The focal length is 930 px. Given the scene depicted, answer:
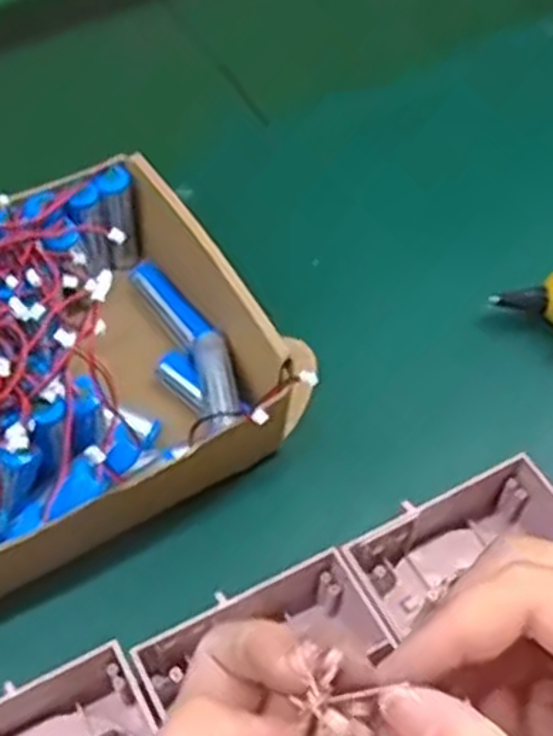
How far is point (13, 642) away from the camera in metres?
0.465

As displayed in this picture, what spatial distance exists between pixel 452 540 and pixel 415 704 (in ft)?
0.640

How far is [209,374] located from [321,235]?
143 mm

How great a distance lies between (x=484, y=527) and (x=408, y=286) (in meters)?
0.164

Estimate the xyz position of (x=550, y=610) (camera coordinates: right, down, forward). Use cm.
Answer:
(7.6, 6.8, 26.6)

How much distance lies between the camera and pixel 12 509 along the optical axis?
0.418 metres

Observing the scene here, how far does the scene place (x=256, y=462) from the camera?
490 millimetres

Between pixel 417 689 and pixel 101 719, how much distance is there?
0.187m

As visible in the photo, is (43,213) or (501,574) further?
(43,213)

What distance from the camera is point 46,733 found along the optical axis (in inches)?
15.68

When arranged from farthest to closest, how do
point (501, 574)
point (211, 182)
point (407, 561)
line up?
point (211, 182), point (407, 561), point (501, 574)

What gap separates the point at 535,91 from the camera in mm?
663

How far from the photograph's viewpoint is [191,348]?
1.585 feet

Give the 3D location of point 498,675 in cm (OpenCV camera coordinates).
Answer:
(7.2, 10.1, 31.1)

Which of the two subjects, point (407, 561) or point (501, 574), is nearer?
point (501, 574)

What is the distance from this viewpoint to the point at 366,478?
19.36 inches

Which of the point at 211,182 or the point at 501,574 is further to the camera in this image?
the point at 211,182

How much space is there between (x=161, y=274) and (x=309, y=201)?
0.395ft

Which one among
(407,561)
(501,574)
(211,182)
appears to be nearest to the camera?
(501,574)

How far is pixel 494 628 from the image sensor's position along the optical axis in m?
0.270

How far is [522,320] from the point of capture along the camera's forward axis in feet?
1.739

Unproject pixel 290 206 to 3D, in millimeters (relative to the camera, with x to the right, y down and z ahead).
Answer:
(8, -100, 584)

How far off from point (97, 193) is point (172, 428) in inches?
5.22
